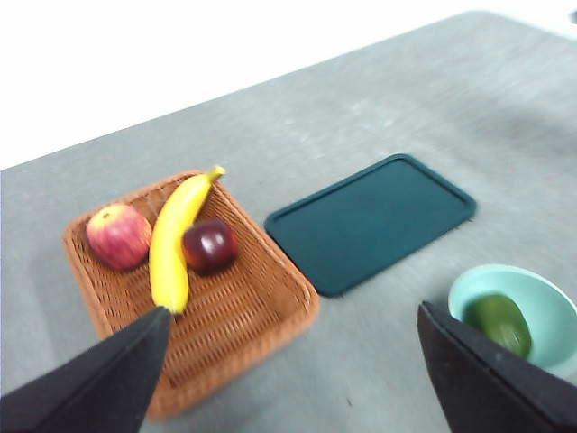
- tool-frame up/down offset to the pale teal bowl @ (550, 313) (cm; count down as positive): 17.0
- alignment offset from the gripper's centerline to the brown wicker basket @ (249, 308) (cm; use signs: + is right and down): -5.3, 19.1
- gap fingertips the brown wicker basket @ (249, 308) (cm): 35.5
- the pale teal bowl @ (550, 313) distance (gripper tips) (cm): 40.3
